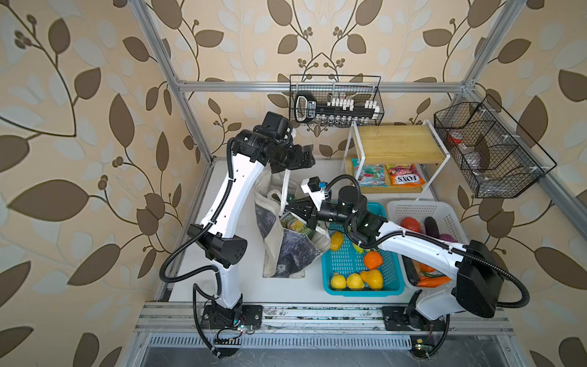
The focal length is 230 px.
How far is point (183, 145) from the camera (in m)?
1.04
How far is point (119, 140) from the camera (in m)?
0.67
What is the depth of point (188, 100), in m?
1.01
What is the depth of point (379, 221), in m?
0.59
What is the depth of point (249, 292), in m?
0.87
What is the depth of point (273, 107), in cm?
102.1
